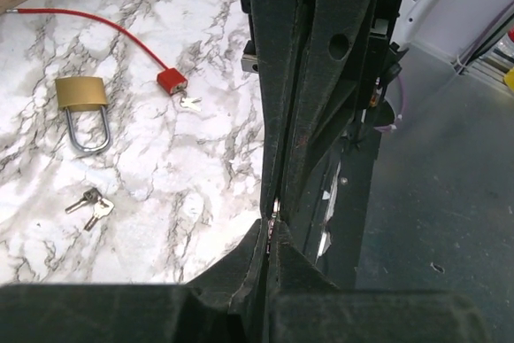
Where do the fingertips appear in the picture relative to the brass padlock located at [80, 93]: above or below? The fingertips appear below the brass padlock located at [80, 93] in the picture.
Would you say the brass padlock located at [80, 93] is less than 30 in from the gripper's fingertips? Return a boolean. true
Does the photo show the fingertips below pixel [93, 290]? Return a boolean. False.
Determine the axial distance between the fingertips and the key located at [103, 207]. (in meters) Looks like 0.162 m.
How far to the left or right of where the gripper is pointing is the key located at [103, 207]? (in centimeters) It's 21.0 cm to the left.
